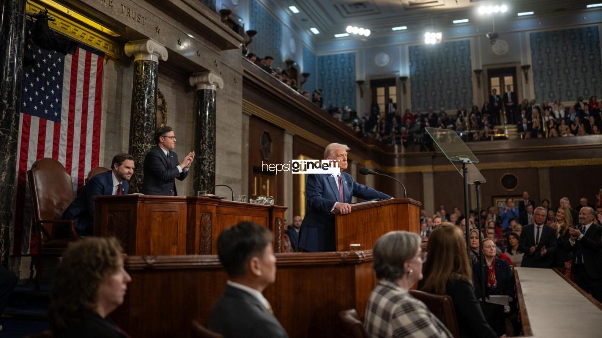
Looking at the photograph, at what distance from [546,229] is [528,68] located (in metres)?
14.4

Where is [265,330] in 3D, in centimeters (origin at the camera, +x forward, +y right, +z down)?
(166, -12, 53)

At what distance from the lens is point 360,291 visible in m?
2.63

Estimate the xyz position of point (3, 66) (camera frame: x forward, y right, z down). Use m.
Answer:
(4.82, -2.84, -0.98)

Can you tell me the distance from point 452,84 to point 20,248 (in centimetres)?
1746

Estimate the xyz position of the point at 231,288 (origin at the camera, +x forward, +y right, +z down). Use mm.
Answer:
(1800, -249, 426)

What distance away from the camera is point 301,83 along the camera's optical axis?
1762 centimetres

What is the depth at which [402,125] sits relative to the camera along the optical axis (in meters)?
18.8

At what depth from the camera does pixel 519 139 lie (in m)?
16.8

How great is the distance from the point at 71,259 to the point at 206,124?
633 centimetres

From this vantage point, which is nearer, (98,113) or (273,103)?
(98,113)

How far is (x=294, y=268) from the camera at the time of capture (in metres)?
2.63

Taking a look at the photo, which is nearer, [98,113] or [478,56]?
[98,113]

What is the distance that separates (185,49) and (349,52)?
14.1m

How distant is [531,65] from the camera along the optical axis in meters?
19.1

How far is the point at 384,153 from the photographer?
18062mm

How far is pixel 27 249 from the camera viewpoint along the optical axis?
5645 millimetres

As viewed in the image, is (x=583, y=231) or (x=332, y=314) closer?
(x=332, y=314)

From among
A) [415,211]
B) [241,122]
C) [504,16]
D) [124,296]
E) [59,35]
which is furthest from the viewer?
[504,16]

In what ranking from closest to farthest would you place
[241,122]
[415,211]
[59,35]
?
[415,211] → [59,35] → [241,122]

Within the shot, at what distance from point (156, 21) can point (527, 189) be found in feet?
45.9

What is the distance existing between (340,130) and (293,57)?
15.9 feet

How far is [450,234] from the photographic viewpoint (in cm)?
266
